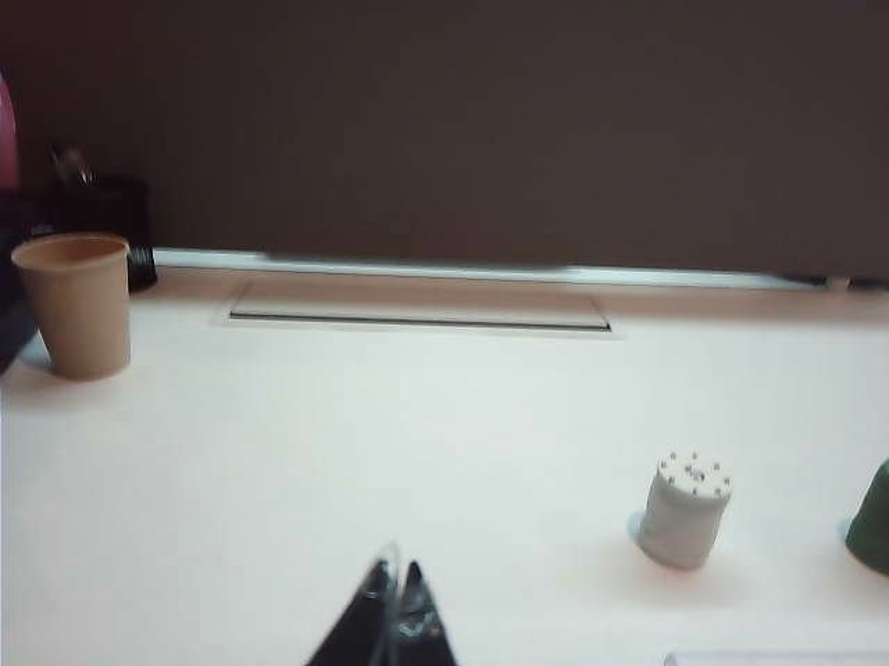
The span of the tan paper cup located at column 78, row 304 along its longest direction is 113 mm.
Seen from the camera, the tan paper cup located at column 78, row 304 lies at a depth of 452 mm.
